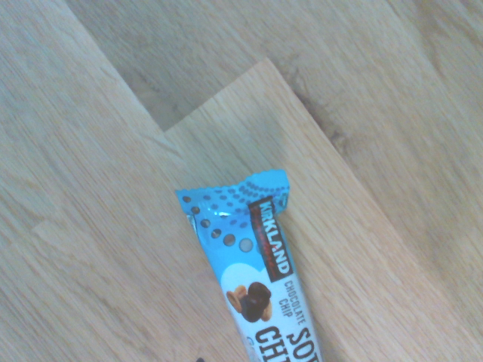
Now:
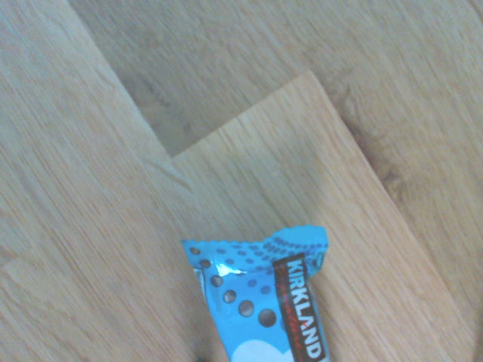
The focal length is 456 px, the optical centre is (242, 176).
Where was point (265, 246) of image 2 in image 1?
[240, 190]
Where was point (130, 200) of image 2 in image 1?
[133, 168]
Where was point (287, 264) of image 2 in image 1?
[260, 205]
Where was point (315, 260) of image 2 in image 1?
[280, 201]
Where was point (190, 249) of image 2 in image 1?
[183, 198]
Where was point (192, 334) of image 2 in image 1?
[189, 273]
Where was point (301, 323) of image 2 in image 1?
[272, 246]
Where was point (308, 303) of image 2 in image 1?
[276, 231]
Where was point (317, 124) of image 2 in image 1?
[275, 98]
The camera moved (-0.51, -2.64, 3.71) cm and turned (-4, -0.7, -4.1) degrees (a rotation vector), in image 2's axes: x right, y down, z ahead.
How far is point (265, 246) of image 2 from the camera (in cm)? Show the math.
In image 1: (240, 190)
Lens distortion: small
With the camera's turn undone = (240, 190) rotated by (4, 0.7, 4.1) degrees = (246, 158)
Shift in y = 158 − 246 = -88 px
Pixels from centre = 158 − 176 = -18 px
Depth = (focal length × move down − pixels from centre × move ahead) / shift = (456 × (-2.64) − (-18) × 3.71) / (-88) = (-1203.84 − (-66.78)) / (-88) = -1137.06 / (-88) = 12.9 cm
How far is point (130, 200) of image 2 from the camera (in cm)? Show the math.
In image 1: (133, 168)
Lens distortion: small
With the camera's turn undone = (133, 168) rotated by (4, 0.7, 4.1) degrees = (140, 129)
Shift in y = 129 − 200 = -71 px
Pixels from centre = 129 − 176 = -47 px
Depth = (focal length × move down − pixels from centre × move ahead) / shift = (456 × (-2.64) − (-47) × 3.71) / (-71) = (-1203.84 − (-174.37)) / (-71) = -1029.47 / (-71) = 14.5 cm
